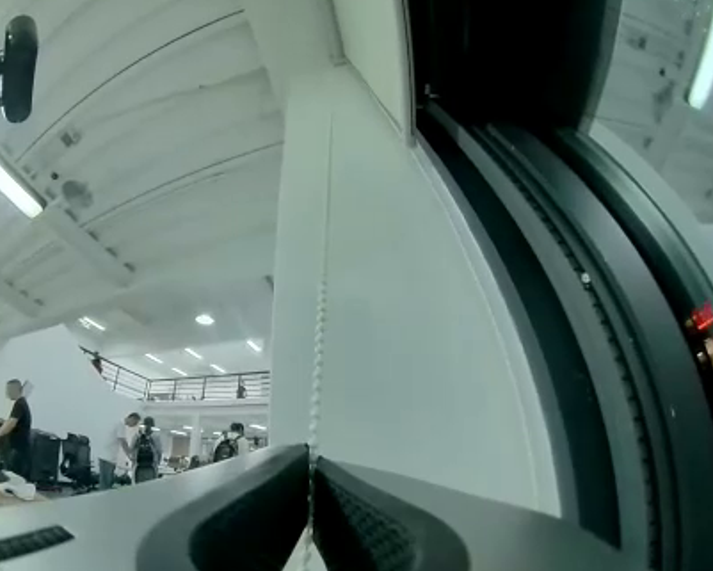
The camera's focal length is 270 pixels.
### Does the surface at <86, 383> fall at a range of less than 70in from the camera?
No

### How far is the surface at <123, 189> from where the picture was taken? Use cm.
The surface at <123, 189> sits about 132.9cm away.

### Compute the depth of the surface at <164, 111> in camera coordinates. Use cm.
I'd estimate 107.8cm.

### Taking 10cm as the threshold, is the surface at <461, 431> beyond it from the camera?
Yes

